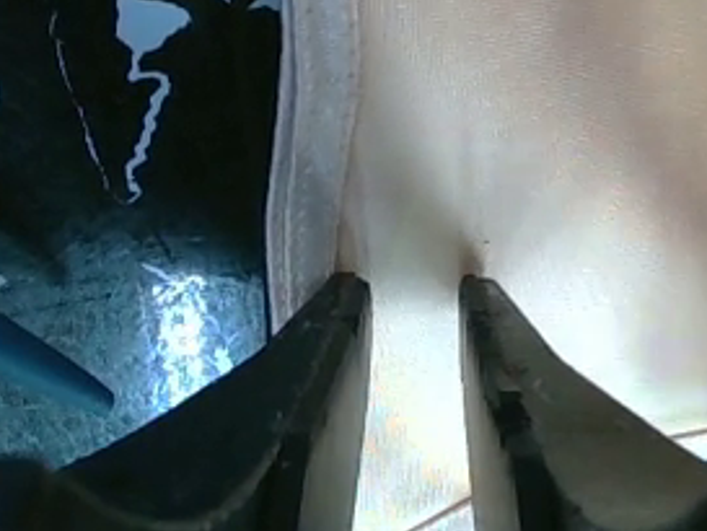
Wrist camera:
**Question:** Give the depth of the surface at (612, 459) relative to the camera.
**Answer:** 81 mm

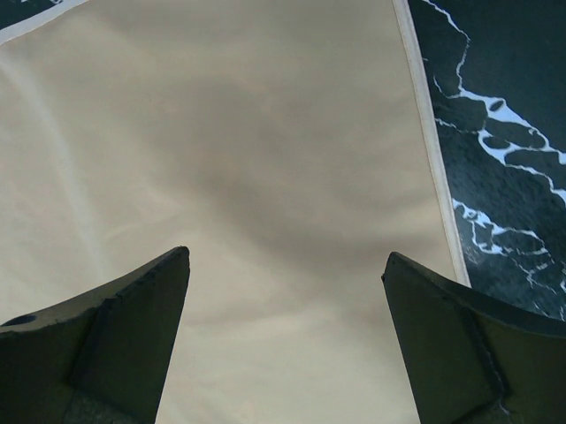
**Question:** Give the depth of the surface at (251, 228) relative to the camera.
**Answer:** 233 mm

